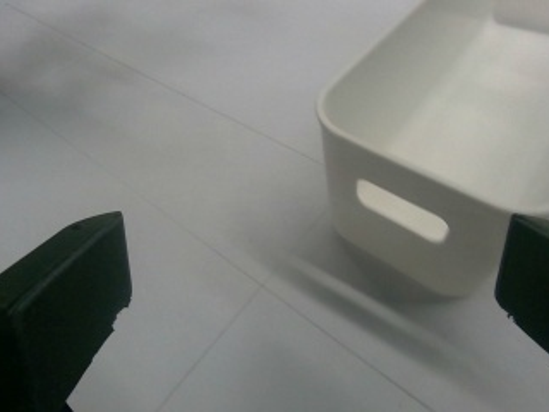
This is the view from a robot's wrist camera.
camera range to the surface at (217,36) ... 36.6 centimeters
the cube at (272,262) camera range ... cube not visible
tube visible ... no
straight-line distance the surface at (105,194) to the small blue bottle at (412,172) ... not in frame
